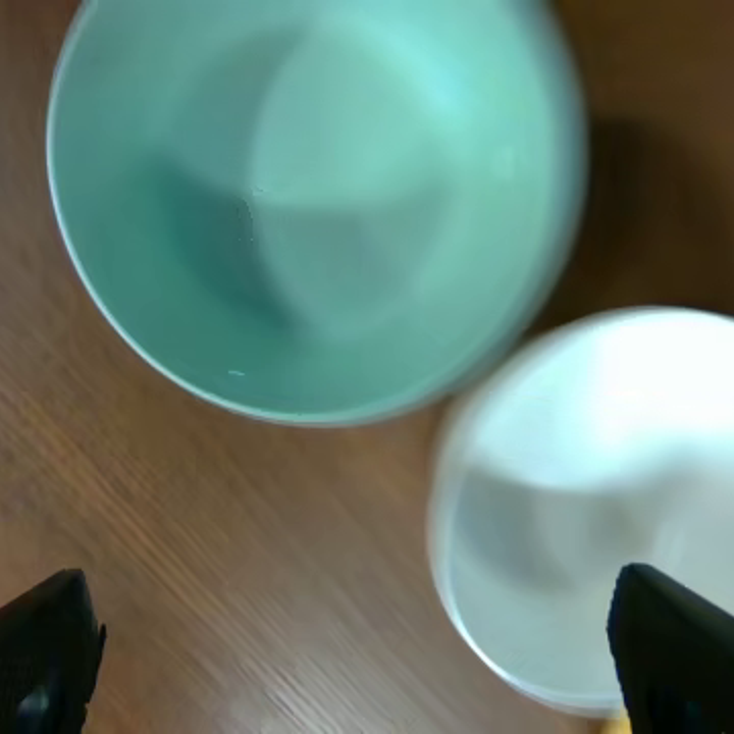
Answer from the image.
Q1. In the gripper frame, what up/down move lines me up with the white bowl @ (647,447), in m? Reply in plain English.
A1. Move the gripper 0.049 m down.

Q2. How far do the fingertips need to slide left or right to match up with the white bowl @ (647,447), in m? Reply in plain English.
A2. I'd say 0.097 m right.

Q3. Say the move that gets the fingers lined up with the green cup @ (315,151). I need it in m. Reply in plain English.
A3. Move 0.013 m left and 0.043 m up.

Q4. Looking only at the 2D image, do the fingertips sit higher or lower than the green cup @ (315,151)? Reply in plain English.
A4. In the 2D image, the fingertips appear lower than the green cup @ (315,151).

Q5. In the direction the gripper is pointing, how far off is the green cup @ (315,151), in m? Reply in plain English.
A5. It's 0.135 m.

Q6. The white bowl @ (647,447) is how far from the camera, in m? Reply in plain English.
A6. I'd estimate 0.222 m.

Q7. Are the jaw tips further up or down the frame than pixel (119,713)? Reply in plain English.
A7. In the frame, the jaw tips appear further up.

